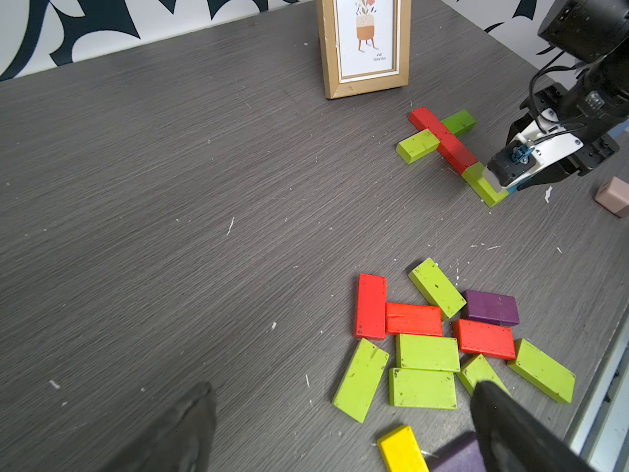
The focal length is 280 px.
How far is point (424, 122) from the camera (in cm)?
42.6
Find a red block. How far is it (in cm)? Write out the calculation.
Position in the image: (370, 308)
Opposite edges: (369, 338), (373, 275)
Apparent size = √((373 - 369)² + (338 - 275)²) = 63 px
Real size ≈ 6.0 cm
Depth = focal length · real size / apparent size = 280 · 6.0 / 63 = 26.7 cm
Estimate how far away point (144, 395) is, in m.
0.23
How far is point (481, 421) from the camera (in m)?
0.09
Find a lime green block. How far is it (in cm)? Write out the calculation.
Position in the image: (535, 366)
Opposite edges: (533, 385), (552, 359)
Apparent size = √((552 - 533)² + (385 - 359)²) = 32 px
Real size ≈ 3.2 cm
Depth = focal length · real size / apparent size = 280 · 3.2 / 32 = 28.0 cm
